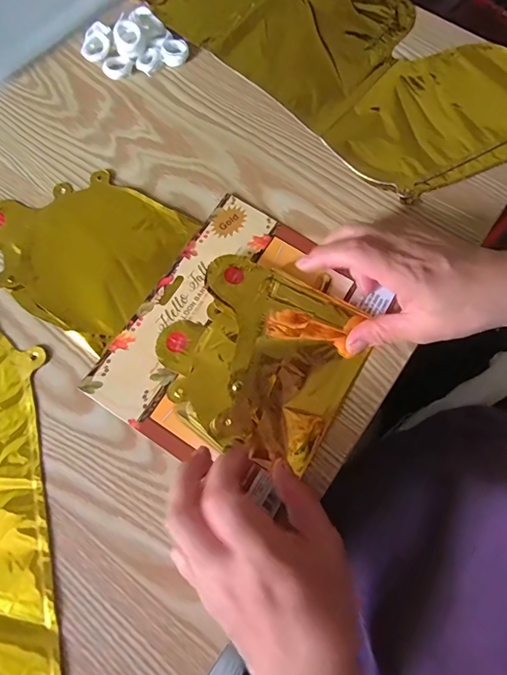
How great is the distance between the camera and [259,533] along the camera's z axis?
0.775 ft

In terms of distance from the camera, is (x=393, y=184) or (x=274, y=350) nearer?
(x=274, y=350)

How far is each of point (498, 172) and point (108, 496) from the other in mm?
406

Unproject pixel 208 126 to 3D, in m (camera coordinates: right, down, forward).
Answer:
(-0.042, -0.196, 0.374)

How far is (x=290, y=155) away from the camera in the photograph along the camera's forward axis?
0.368m

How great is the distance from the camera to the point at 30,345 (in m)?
0.326

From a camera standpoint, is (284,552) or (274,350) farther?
(274,350)

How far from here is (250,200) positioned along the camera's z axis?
35.7 cm

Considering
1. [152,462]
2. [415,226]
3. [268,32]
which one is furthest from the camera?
[268,32]

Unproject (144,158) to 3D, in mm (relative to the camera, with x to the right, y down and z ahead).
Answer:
(-97, -161, 366)

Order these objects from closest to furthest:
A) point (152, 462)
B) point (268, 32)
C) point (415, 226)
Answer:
point (152, 462) → point (415, 226) → point (268, 32)

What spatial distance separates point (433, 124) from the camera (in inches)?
14.69

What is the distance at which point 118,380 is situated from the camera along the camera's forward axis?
31.9 centimetres

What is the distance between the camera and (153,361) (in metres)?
0.322

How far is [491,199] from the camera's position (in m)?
0.361

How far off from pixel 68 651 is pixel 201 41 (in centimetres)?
49.9

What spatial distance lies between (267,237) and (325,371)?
11.7 centimetres

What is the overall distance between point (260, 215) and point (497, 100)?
0.252 m

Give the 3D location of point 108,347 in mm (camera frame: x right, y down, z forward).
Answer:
(-108, 5, 325)

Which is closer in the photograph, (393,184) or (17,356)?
(17,356)

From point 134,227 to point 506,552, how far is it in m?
0.330

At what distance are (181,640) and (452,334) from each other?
254 mm

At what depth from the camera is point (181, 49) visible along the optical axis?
1.277 feet
